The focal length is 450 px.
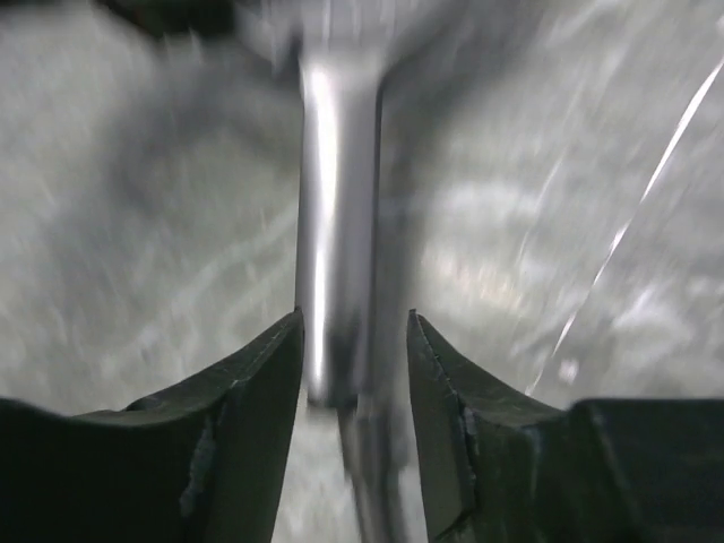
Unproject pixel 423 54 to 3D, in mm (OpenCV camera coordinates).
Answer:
(28, -111, 229)

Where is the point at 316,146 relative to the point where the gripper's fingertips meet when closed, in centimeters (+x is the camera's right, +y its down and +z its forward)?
(-1.6, -6.6, 2.2)

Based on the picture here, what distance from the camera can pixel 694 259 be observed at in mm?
167

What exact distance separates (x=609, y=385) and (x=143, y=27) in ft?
0.76

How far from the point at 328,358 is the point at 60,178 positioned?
26.4 cm

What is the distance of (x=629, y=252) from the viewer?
17.6 cm

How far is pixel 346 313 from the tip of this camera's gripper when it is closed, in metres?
0.02

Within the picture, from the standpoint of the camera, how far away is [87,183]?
29.8 centimetres

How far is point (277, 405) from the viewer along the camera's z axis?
0.373 ft

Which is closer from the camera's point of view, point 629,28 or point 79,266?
point 629,28

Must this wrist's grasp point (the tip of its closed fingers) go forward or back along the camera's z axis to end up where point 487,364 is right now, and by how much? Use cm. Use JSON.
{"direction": "forward", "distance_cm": 3.6}

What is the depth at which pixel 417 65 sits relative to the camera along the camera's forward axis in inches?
9.02

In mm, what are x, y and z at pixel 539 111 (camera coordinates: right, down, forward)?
(77, -72, 201)

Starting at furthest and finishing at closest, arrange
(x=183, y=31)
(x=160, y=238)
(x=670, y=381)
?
(x=160, y=238), (x=183, y=31), (x=670, y=381)

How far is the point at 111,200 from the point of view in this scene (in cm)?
28.6

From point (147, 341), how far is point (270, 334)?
162 mm

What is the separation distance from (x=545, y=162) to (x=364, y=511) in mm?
170

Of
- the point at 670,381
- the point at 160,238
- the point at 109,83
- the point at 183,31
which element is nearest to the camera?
the point at 670,381

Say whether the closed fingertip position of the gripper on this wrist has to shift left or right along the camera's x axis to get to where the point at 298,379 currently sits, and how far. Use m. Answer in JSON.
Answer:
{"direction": "left", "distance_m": 0.018}

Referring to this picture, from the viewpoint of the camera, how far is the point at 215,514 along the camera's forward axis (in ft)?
0.24

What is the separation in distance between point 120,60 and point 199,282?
192 mm

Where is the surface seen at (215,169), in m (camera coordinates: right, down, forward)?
(-0.091, -0.059, 0.261)

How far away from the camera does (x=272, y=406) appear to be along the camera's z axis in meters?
0.11

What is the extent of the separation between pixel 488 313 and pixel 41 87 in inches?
14.95

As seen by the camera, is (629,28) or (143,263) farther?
(143,263)

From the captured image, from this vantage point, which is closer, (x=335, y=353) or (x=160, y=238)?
(x=335, y=353)

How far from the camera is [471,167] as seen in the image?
206 mm
